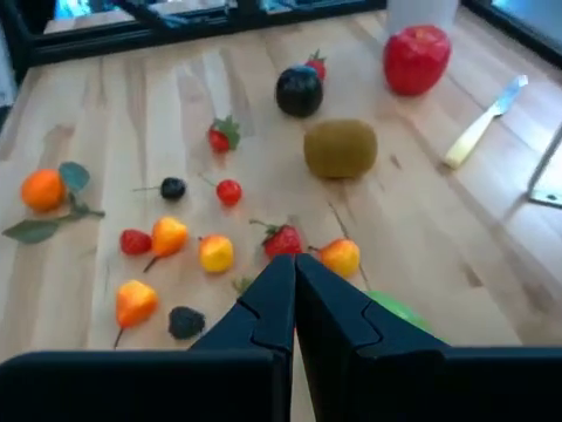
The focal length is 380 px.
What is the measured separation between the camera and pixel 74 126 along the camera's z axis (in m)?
0.470

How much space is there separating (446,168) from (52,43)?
62.3cm

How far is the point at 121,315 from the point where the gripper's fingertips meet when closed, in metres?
0.217

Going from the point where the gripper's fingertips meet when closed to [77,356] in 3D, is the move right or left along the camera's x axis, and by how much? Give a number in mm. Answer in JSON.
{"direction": "left", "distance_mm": 24}

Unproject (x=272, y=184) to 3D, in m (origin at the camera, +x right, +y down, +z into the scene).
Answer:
(-0.009, -0.027, 0.388)

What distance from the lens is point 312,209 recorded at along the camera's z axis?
364 mm

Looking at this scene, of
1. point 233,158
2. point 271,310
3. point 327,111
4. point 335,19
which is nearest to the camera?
point 271,310

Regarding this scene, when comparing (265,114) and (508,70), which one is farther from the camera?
(508,70)

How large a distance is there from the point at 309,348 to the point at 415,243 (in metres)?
0.272

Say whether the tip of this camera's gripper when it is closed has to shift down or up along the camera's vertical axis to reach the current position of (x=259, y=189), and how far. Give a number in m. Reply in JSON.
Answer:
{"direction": "up", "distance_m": 0.039}

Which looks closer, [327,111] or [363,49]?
[327,111]

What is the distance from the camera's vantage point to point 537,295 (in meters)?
0.299

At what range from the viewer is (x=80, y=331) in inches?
11.35

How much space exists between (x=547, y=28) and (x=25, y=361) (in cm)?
71.9

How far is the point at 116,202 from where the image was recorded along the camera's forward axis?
14.91 inches

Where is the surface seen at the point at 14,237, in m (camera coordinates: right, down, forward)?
(-0.242, 0.024, 0.333)

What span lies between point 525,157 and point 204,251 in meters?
0.339

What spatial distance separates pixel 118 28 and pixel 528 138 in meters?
0.614

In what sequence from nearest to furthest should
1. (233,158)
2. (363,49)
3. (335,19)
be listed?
(233,158) < (363,49) < (335,19)

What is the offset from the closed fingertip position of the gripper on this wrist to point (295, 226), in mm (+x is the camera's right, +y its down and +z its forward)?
(8, -3, 242)

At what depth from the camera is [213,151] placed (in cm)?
42.6

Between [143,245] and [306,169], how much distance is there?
17.9 cm

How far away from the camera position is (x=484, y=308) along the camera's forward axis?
293mm

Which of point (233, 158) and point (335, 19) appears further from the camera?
point (335, 19)

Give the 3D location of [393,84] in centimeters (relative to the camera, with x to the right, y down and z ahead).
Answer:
(13.9, -15.5, 47.3)

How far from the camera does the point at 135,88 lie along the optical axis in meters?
0.525

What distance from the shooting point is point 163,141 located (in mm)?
440
